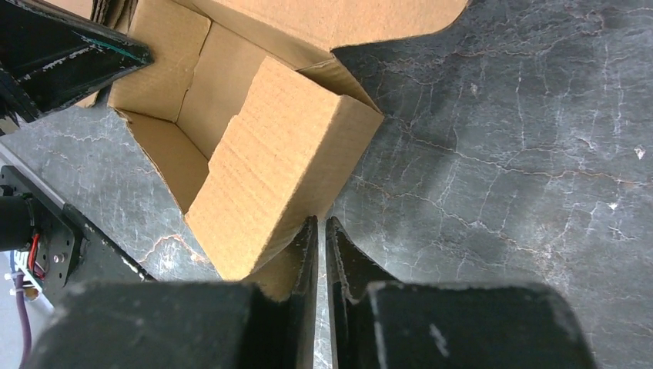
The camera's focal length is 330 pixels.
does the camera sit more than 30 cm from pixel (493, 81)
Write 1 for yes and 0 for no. 0
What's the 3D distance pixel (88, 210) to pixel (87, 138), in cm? 7.6 cm
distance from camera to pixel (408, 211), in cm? 18.6 cm
